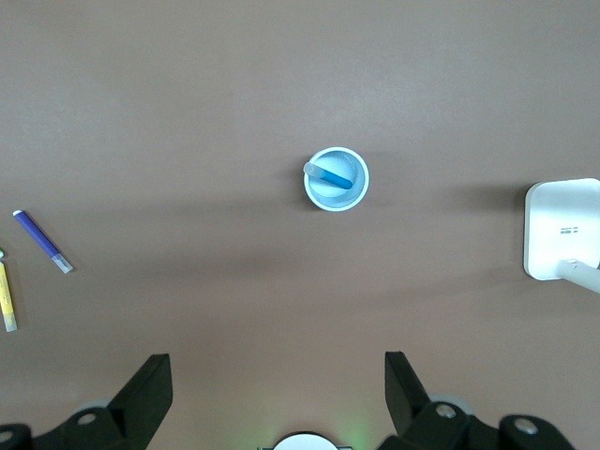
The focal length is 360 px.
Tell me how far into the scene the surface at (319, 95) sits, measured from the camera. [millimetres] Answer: 571 millimetres.
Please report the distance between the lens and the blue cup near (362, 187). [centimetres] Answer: 51.2 centimetres.
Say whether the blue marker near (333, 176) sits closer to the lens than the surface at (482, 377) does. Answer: Yes.
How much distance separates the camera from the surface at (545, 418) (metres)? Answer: 0.684 metres.
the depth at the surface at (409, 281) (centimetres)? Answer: 63.3 centimetres.
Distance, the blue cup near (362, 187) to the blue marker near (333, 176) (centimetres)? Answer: 5.3 centimetres.
